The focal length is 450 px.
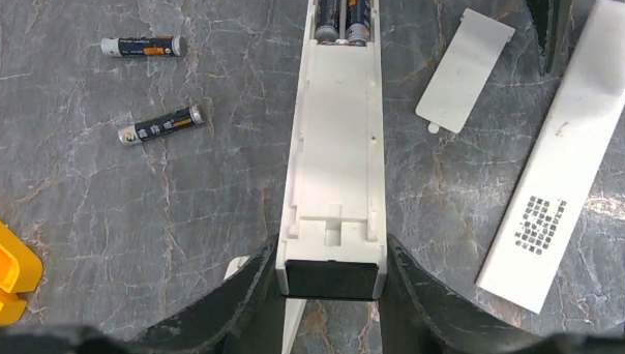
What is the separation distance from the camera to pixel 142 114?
0.771 feet

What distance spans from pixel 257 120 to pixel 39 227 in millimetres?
121

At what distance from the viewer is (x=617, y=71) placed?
202 mm

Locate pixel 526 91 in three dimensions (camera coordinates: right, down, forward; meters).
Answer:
(0.104, -0.041, 0.212)

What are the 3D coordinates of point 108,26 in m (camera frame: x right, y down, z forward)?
(-0.109, -0.081, 0.247)

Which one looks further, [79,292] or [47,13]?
[47,13]

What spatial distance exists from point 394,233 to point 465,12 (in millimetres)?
115

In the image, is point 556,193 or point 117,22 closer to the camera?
point 556,193

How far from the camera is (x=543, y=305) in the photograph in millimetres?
193

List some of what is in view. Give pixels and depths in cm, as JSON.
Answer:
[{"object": "grey marbled table", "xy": [49, 199], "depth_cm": 23.2}, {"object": "thin white battery cover", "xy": [464, 67], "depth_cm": 21.4}, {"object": "long white plastic remote control", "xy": [331, 146], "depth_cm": 14.0}]

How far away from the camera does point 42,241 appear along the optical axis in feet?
0.750

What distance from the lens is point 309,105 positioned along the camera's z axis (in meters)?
0.150

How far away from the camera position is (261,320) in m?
0.091

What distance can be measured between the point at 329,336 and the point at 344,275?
9.6cm

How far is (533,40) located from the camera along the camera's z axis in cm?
21.6

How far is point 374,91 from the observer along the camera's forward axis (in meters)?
0.152

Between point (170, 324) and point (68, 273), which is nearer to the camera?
point (170, 324)

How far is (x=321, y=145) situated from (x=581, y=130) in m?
0.137
